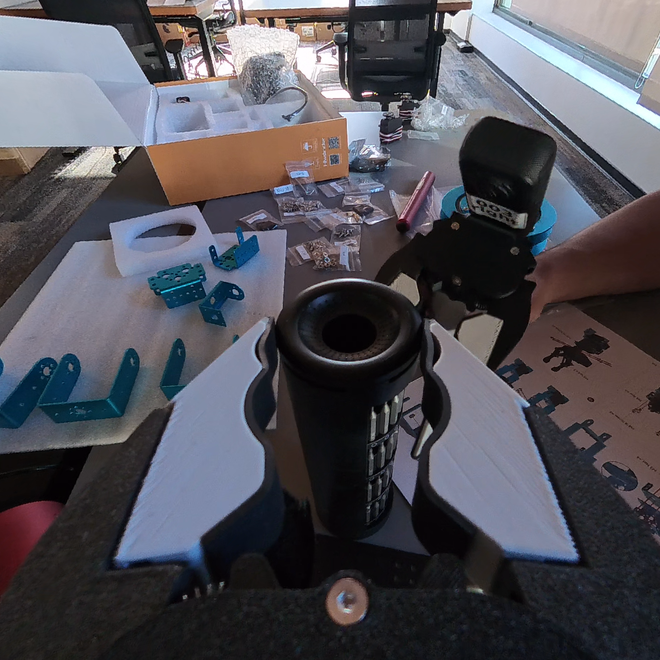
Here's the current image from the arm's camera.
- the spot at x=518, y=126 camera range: 0.6 ft
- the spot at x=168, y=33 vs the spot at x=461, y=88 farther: the spot at x=461, y=88
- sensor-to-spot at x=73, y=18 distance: 6.4 ft
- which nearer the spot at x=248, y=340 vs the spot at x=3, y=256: the spot at x=248, y=340
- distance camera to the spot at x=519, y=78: 11.5 ft
